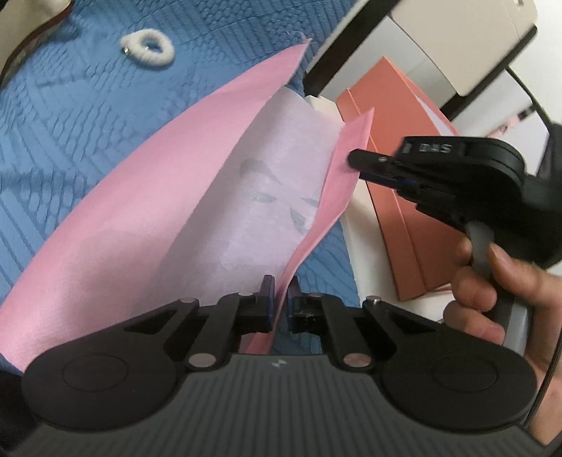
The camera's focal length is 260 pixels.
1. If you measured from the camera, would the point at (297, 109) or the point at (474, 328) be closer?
point at (474, 328)
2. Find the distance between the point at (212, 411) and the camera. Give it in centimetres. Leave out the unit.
4.2
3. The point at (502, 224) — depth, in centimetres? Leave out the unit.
11.9
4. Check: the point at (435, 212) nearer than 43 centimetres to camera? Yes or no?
yes
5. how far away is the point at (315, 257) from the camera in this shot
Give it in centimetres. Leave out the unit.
23.0
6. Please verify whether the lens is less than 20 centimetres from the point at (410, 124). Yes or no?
no
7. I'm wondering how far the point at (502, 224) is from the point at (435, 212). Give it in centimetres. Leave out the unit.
7.9
